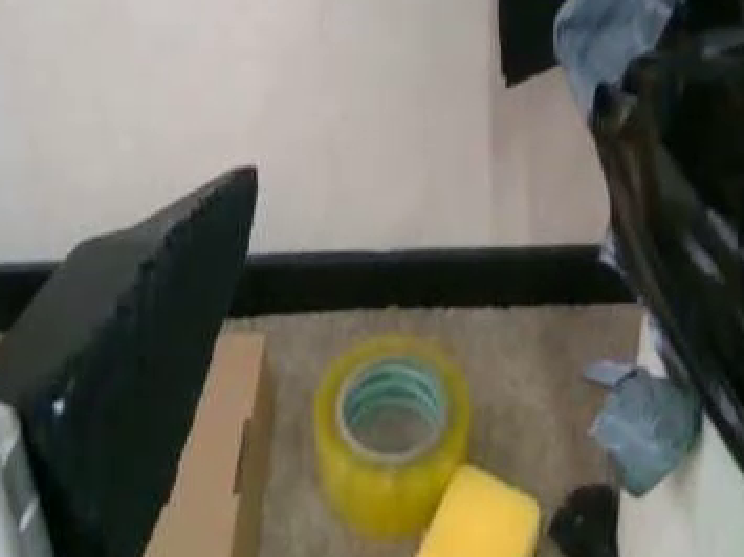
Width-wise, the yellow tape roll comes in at 4.5 inches.
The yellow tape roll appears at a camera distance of 19.2 inches.
